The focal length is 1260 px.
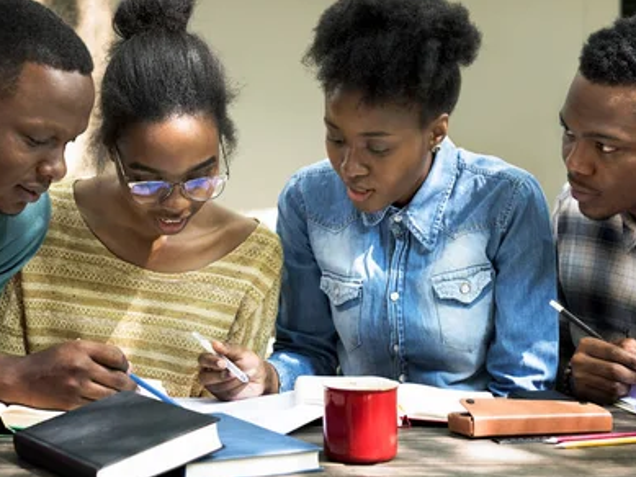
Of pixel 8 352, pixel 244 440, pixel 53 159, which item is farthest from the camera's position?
pixel 8 352

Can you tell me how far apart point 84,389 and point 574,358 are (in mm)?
1134

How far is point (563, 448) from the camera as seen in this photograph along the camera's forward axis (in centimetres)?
237

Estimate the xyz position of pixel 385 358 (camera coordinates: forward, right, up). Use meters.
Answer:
(3.26, 0.17, -0.31)

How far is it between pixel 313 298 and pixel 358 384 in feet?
3.41

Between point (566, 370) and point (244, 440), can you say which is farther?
point (566, 370)

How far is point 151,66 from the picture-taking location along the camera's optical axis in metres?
3.12

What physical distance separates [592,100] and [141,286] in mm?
1236

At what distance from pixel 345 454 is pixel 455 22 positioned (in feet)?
4.44

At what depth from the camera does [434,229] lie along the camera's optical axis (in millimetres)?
3202

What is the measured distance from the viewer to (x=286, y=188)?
3431 mm

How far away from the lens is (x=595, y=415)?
8.13ft

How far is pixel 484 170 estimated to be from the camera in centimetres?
324

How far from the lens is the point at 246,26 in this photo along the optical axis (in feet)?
22.8

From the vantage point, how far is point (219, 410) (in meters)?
2.57

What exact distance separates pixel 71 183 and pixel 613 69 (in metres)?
1.45

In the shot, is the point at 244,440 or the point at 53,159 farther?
the point at 53,159

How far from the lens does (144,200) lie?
3000 mm

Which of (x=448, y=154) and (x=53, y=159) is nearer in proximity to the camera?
(x=53, y=159)

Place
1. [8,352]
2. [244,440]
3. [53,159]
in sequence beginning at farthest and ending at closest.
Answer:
1. [8,352]
2. [53,159]
3. [244,440]

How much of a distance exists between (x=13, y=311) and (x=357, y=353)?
0.90 m

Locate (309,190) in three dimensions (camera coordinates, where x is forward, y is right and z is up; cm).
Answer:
(337, -2, 13)

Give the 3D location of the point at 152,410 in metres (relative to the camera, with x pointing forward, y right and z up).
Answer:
(2.22, -0.29, -0.30)
